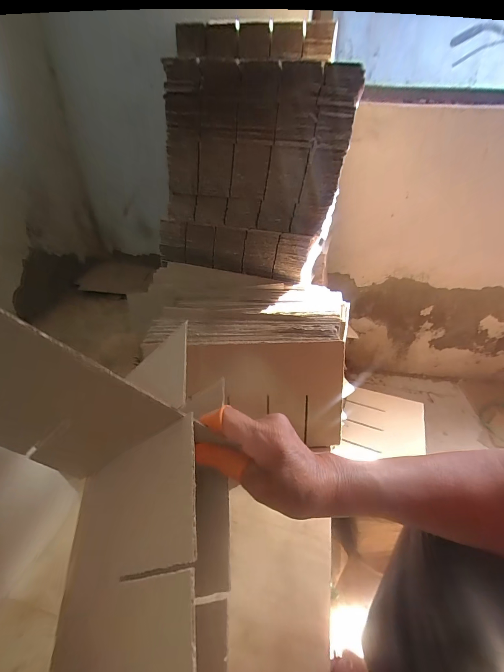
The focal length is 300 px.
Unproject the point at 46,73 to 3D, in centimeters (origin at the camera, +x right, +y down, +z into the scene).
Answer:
(-45.6, -58.2, 66.6)

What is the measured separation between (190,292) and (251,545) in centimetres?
37.6

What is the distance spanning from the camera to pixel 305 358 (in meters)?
0.427

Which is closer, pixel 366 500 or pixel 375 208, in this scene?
pixel 366 500

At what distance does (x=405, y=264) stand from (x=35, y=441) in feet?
2.983

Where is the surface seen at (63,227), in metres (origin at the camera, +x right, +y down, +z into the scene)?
(-0.511, -0.296, 0.816)

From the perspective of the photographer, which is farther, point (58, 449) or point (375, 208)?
point (375, 208)

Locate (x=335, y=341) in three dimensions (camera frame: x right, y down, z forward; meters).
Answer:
(0.117, 0.008, 0.419)

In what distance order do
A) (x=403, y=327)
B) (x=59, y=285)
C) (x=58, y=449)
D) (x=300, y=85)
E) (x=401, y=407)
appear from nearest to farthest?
(x=58, y=449), (x=300, y=85), (x=401, y=407), (x=59, y=285), (x=403, y=327)

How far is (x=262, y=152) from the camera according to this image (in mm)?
449

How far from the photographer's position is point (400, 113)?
68.4 centimetres

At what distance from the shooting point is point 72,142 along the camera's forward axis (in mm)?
807

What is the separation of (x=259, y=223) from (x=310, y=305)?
0.160 m

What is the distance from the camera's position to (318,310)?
0.469m

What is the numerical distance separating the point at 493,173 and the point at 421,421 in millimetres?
615

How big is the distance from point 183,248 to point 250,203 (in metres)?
0.151

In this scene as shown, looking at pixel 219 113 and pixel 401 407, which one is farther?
pixel 401 407

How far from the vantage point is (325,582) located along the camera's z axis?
1.089 feet

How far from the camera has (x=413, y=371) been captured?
3.480 feet

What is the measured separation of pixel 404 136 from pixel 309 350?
629mm

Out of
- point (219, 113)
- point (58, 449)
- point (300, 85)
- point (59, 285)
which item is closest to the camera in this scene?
point (58, 449)

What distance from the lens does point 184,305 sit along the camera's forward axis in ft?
1.643

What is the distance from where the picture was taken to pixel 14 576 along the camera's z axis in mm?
333
